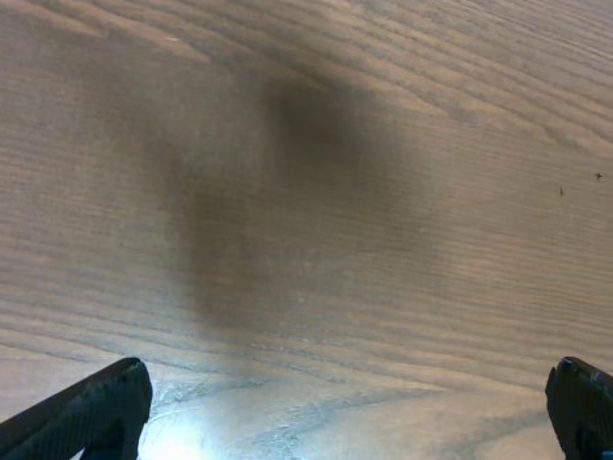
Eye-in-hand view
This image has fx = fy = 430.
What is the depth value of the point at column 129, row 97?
253 mm
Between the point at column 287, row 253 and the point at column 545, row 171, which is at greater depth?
the point at column 545, row 171
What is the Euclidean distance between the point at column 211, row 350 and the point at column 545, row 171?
256 mm
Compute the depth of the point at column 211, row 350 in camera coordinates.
237 mm
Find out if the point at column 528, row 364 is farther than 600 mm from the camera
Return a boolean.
false
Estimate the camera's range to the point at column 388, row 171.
272 mm
